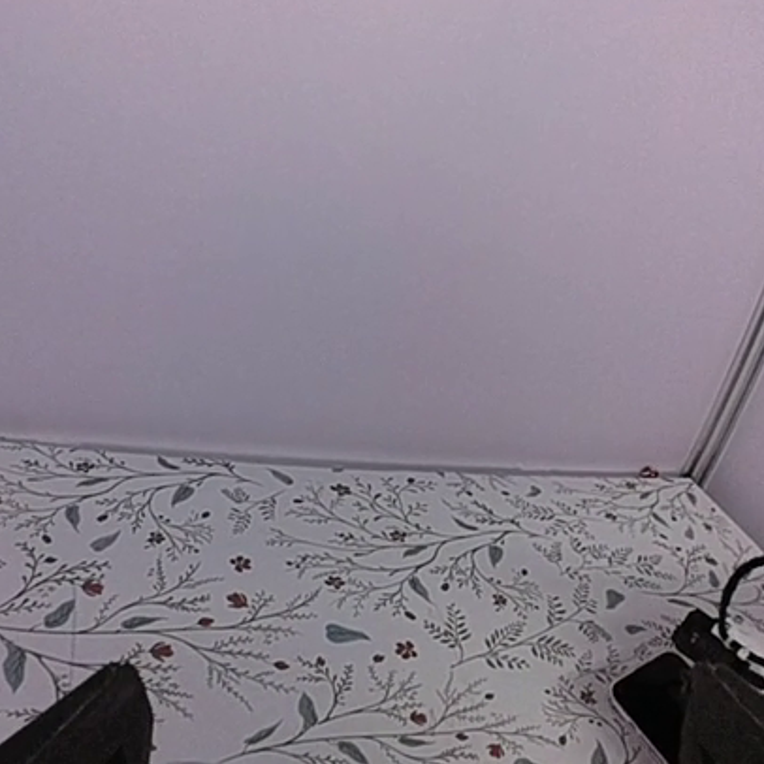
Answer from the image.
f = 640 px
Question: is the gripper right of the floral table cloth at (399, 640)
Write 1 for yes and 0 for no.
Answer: 1

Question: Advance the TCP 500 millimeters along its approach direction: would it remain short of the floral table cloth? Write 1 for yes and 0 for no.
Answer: 0

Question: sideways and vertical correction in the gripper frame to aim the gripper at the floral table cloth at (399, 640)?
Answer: left: 11 millimeters; down: 271 millimeters

